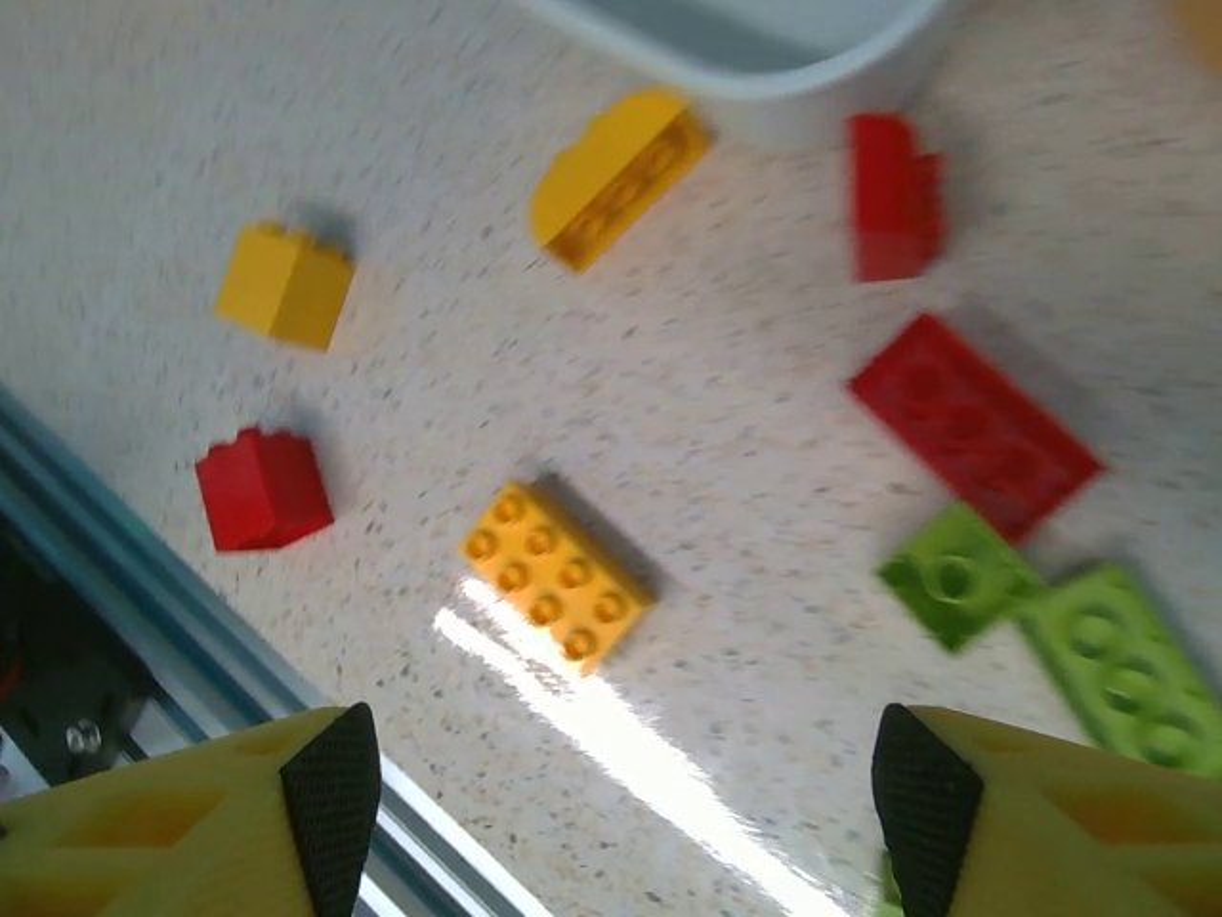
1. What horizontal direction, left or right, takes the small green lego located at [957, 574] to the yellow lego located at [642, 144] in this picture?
left
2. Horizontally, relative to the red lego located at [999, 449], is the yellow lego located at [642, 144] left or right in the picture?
left
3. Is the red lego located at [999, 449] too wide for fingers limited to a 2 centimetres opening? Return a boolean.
true
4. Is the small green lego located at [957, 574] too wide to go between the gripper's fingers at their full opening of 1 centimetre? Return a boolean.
true
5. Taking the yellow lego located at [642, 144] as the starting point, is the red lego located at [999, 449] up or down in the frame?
down
